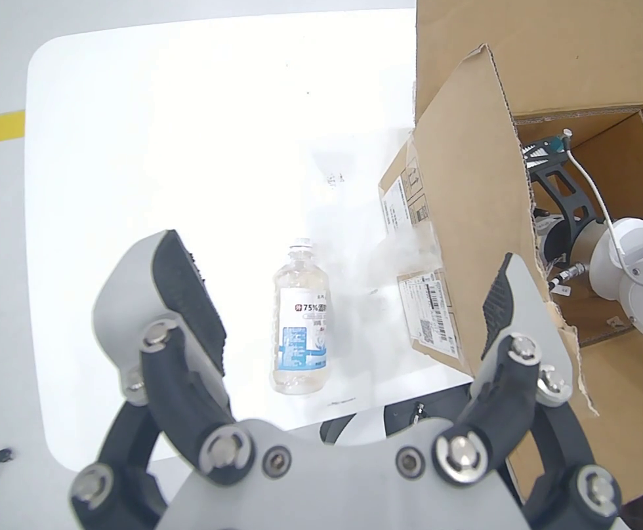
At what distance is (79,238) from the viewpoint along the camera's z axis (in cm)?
41.2

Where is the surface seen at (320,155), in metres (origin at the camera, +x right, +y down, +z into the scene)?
(-0.002, -0.158, 0.444)

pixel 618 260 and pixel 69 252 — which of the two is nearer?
pixel 618 260

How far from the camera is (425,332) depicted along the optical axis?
0.359m

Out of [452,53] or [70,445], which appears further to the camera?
[70,445]

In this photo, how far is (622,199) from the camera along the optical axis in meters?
0.360

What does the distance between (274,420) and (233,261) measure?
20.9cm

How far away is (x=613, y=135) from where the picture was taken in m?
0.352

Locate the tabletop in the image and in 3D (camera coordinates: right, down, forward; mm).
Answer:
(168, 121), at (-215, -200, 434)

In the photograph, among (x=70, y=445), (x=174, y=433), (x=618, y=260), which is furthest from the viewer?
(x=70, y=445)

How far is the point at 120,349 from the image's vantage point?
0.090 m

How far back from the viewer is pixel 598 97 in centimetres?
29.5

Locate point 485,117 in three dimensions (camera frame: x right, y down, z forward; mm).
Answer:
(103, -93, 181)

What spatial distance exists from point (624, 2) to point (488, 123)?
0.262m

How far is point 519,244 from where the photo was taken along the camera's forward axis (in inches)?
6.80

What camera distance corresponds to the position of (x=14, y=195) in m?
0.989

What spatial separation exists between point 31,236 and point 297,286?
355mm

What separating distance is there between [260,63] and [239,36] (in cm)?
5.6
